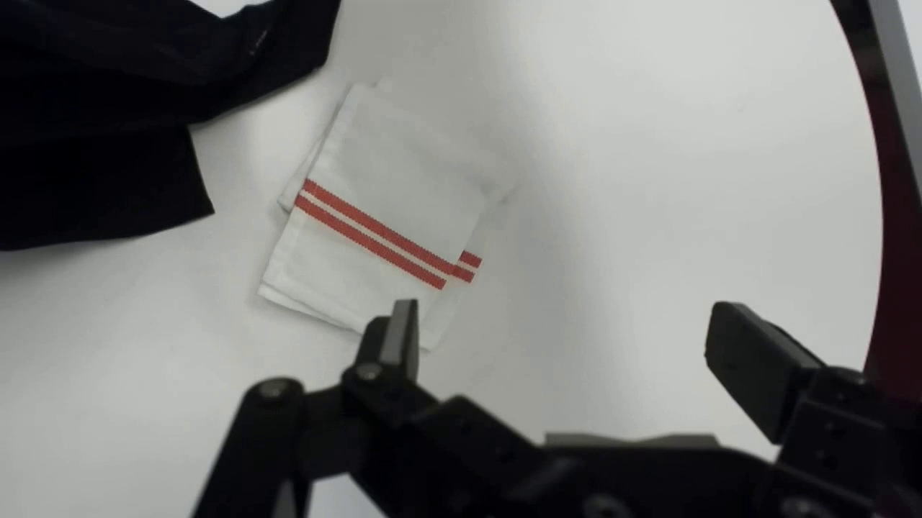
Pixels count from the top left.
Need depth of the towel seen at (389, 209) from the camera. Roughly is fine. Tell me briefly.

Along the camera's viewing axis, the towel seen at (389, 209) is 45 centimetres out.

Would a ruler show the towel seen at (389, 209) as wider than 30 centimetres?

No.

